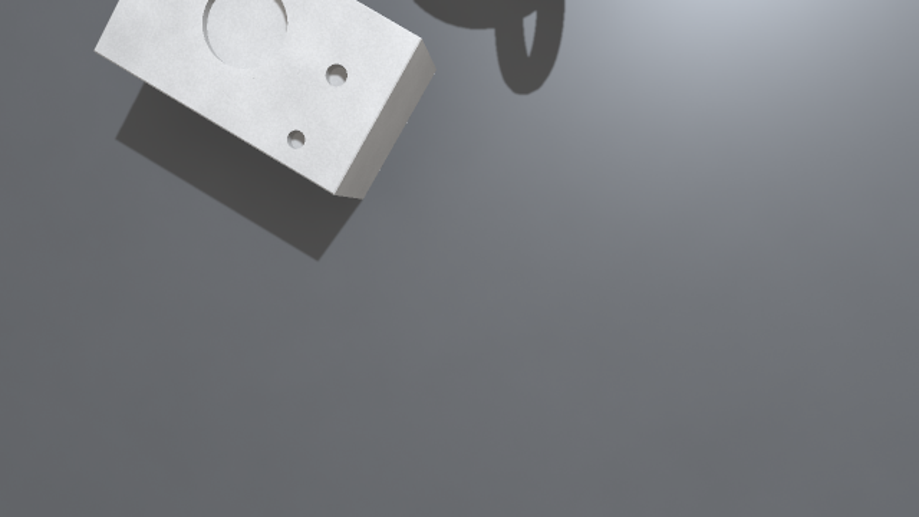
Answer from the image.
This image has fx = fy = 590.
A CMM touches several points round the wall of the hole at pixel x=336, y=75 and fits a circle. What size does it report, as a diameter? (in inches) 0.3
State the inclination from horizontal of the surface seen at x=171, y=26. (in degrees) 0
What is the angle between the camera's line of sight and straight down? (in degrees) 6
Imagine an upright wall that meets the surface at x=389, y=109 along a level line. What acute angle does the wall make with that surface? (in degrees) 1
